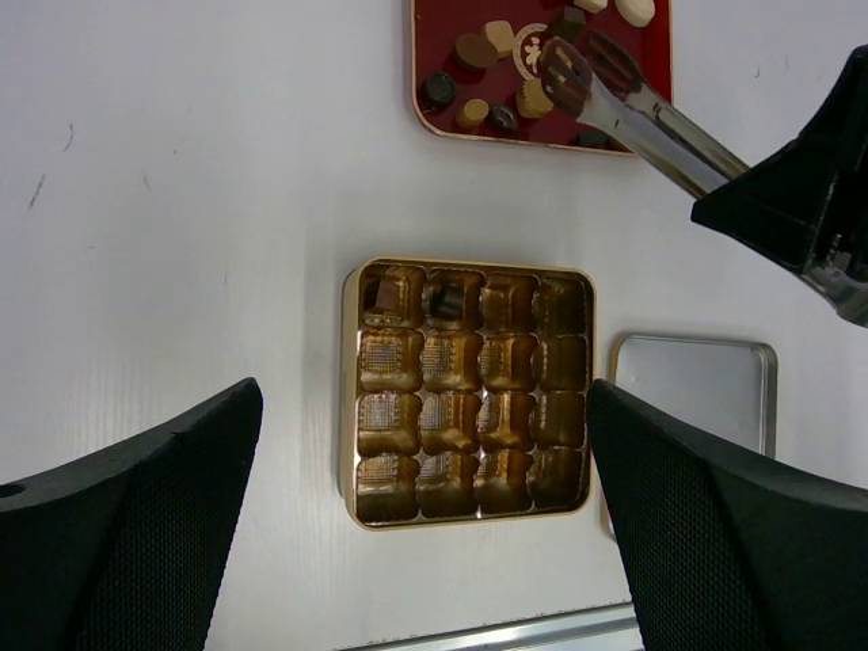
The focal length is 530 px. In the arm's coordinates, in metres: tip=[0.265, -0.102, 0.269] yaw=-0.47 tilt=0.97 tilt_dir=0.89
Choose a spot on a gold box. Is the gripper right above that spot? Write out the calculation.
Gold box: at (350, 407)
Where the gripper would land: (326, 374)
Gap right in the picture ≈ 0.011 m
Gap up in the picture ≈ -0.021 m
Picture right, in the arm's axes = (cos(yaw), sin(yaw)) = (cos(-0.47), sin(-0.47)) = (0.892, -0.453)
Picture up, in the arm's axes = (-sin(yaw), cos(yaw)) = (0.453, 0.892)
Move = gap right * picture right + gap up * picture up = 0.011 * (0.892, -0.453) + (-0.021) * (0.453, 0.892) = (0.000, -0.024) m
Target = tip + move = (0.265, -0.102) + (0.000, -0.024) = (0.265, -0.126) m
Distance to move = sqrt(0.000^2 + (-0.024)^2) = 0.024 m
Lined up (within 0.02 m)? 0.024 >= 0.02, so no
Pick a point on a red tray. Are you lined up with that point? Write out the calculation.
Red tray: at (437, 30)
Where the gripper would land: (326, 374)
Gap right in the picture ≈ 0.081 m
Gap up in the picture ≈ 0.270 m
Picture right, in the arm's axes = (cos(yaw), sin(yaw)) = (cos(-0.47), sin(-0.47)) = (0.892, -0.453)
Picture up, in the arm's axes = (-sin(yaw), cos(yaw)) = (0.453, 0.892)
Move = gap right * picture right + gap up * picture up = 0.081 * (0.892, -0.453) + 0.270 * (0.453, 0.892) = (0.195, 0.204) m
Target = tip + move = (0.265, -0.102) + (0.195, 0.204) = (0.460, 0.102) m
Distance to move = sqrt(0.195^2 + 0.204^2) = 0.282 m
Lined up (within 0.02 m)? 0.282 >= 0.02, so no
